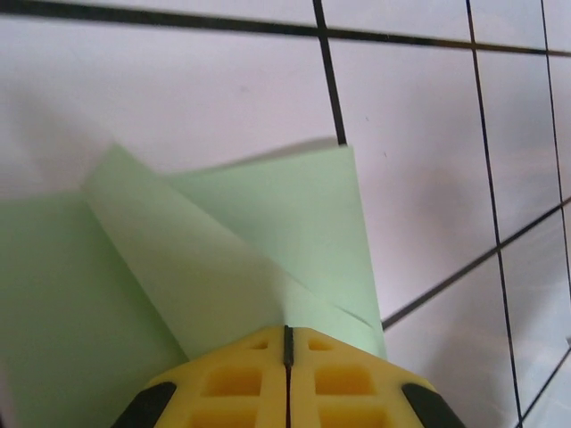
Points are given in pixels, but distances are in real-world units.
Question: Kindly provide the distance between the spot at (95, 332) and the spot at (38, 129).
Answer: About 41 mm.

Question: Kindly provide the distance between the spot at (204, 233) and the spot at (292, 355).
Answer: About 34 mm.

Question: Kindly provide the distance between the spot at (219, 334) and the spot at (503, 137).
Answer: About 179 mm.

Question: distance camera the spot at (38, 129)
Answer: About 66 mm.

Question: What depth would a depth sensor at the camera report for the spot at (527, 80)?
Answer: About 205 mm.

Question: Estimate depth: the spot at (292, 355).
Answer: About 74 mm.

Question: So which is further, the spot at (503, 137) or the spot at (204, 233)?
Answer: The spot at (503, 137).

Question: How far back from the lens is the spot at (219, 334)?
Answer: About 85 mm.

